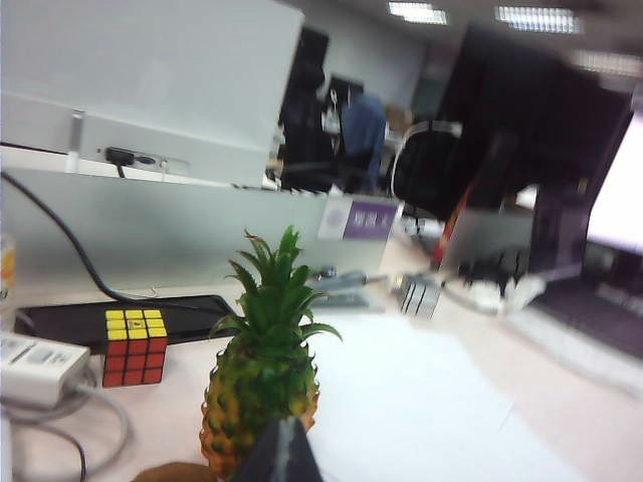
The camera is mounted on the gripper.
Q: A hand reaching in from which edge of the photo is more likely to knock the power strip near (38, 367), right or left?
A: left
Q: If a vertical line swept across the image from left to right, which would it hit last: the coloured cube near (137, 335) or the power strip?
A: the coloured cube
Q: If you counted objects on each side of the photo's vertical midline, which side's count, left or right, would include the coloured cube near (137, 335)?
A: left
